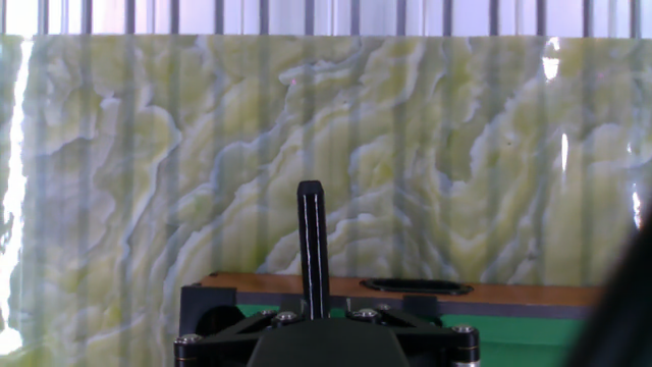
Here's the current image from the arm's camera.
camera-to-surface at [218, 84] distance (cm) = 41
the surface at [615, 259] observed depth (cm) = 40
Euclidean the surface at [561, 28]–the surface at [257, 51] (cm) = 27
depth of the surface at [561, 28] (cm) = 40
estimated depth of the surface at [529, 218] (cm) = 40
